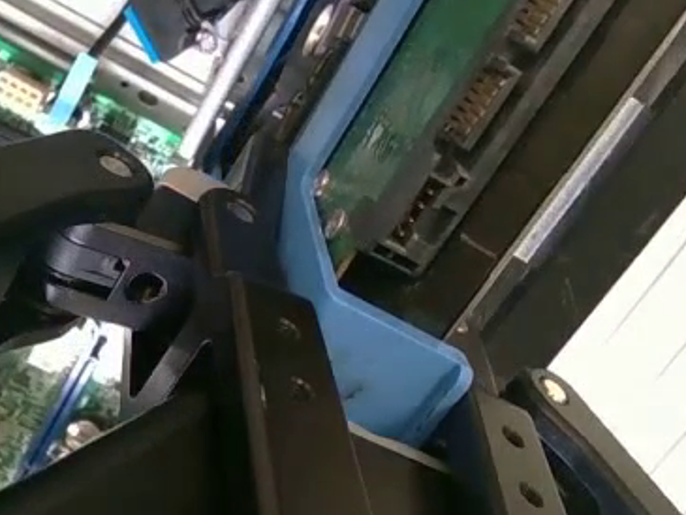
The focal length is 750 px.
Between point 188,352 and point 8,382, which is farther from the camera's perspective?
point 8,382

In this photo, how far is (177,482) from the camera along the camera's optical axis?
7.2 cm

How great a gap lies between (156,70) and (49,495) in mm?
272

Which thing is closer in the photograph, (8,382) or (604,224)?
(604,224)

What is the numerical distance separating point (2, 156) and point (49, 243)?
13 millimetres

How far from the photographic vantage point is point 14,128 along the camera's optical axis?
0.296m

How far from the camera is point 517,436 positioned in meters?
0.100

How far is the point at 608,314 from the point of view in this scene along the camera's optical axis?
0.394 m

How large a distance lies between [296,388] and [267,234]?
0.040 metres

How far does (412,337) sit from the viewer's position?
0.108 meters

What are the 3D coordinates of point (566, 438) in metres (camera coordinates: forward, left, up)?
(0.113, -0.033, -0.026)

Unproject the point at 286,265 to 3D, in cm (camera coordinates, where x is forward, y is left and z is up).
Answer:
(11.8, 0.9, -0.1)

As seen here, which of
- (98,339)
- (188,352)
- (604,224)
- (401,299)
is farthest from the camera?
(98,339)

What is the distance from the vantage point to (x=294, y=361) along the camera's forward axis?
0.085m

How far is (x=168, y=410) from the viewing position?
8.1cm

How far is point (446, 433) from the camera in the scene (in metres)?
0.105

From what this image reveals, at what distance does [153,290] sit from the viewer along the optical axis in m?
0.109

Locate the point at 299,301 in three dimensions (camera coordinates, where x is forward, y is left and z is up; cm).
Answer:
(9.7, 0.6, -0.6)

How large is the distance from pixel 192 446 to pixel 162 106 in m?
0.260

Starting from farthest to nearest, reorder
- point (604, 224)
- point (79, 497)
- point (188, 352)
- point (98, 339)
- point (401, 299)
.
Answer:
point (98, 339), point (604, 224), point (401, 299), point (188, 352), point (79, 497)

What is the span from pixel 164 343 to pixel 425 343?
3.9 centimetres
